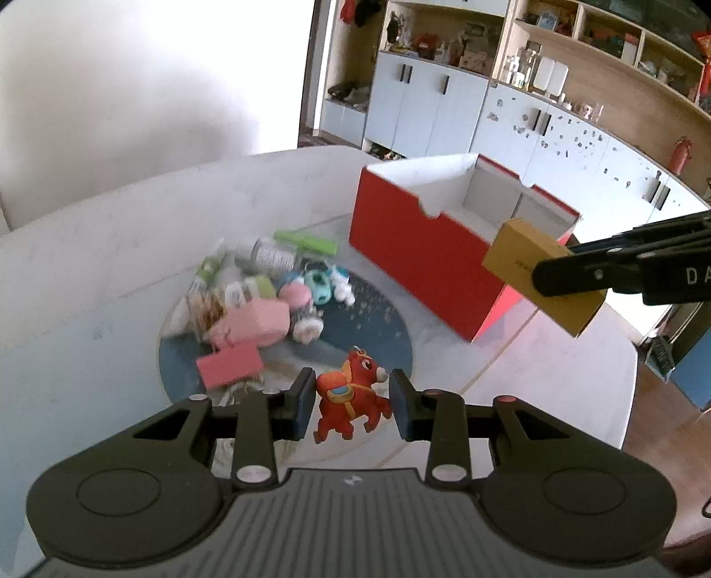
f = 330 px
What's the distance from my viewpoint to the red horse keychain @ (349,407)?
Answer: 14.4 cm
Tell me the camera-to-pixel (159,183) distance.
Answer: 49.5 cm
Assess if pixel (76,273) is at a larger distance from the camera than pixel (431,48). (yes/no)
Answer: No
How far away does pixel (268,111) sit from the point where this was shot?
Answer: 118.0 cm
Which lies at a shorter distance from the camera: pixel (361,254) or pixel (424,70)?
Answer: Pixel (361,254)
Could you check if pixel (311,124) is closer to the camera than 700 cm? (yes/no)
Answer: Yes
